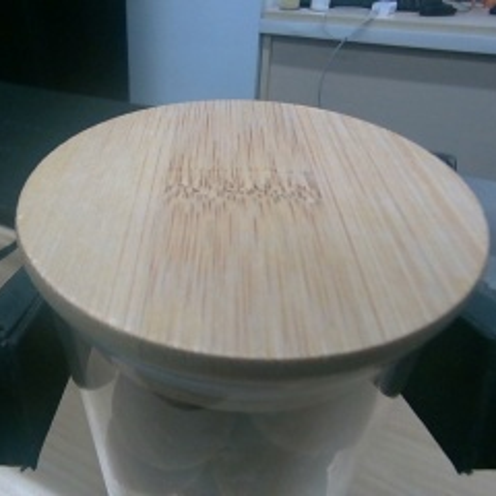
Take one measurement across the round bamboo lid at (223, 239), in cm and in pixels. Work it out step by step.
True size ≈ 6.8 cm
Edge pixels: (19, 239), (486, 239)
Apparent size = 486 − 19 = 467 px
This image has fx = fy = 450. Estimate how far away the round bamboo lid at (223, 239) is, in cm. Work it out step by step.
Distance from the camera = focal length × true size ÷ apparent size = 450 × 6.8 ÷ 467 = 6.6 cm
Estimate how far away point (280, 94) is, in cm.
149.8
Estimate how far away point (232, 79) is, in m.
1.648
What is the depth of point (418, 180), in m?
0.078
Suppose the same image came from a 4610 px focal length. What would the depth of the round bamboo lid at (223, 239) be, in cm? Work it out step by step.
Distance from the camera = focal length × true size ÷ apparent size = 4610 × 6.8 ÷ 467 = 67.1 cm
